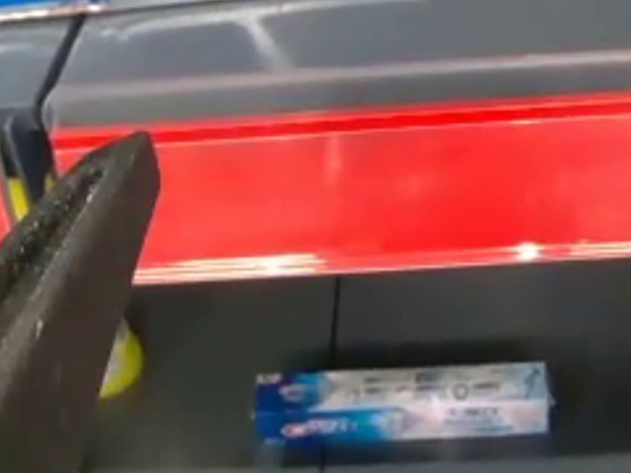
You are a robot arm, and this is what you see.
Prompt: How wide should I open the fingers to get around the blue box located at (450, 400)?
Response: Roughly 4.8 cm.

